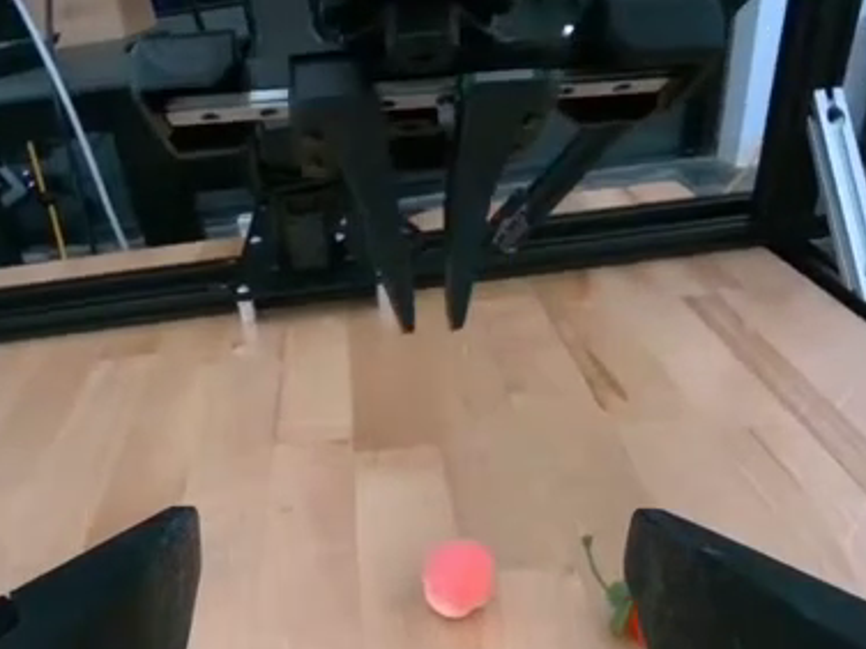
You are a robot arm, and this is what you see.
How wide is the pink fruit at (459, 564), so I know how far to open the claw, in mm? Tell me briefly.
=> Measured across, the pink fruit at (459, 564) comes to 28mm.
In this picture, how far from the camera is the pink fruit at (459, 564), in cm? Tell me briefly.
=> Looking through the camera, the pink fruit at (459, 564) is about 30.5cm away.
